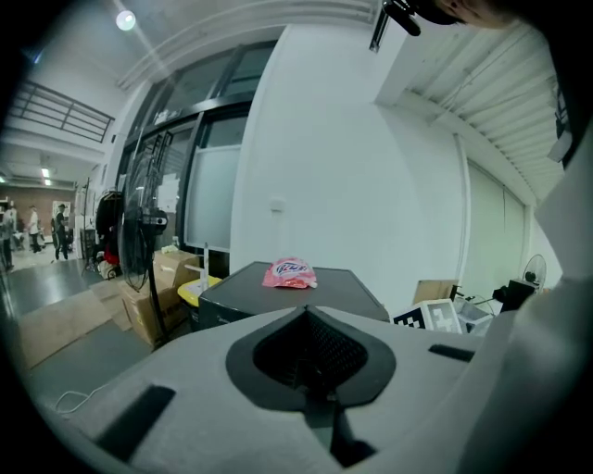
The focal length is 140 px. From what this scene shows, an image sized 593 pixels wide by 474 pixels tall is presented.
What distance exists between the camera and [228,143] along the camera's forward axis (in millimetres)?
1435

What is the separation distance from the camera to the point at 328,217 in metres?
1.05

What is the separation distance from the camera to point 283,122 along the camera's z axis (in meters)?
1.01

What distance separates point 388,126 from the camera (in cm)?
94.3

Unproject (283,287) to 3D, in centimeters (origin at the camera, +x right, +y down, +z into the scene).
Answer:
(-6.4, 19.2, 51.7)

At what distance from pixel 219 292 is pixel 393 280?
1272mm

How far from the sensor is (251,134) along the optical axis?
1018mm

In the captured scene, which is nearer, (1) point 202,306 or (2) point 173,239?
(1) point 202,306

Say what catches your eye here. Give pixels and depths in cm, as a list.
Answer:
- machine [279, 295]: 45.0 cm

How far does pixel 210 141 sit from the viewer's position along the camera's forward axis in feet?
4.78

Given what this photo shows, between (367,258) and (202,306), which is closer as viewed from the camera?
(202,306)

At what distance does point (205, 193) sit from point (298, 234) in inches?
50.23

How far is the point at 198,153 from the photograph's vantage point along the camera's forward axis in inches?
55.50

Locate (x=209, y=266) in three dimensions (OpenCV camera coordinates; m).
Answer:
(-1.099, 0.351, 1.521)

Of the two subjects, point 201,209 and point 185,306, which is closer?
point 185,306

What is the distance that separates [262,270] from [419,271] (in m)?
1.33

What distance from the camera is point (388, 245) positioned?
1.03 meters

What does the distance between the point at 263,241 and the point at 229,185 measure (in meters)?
0.84
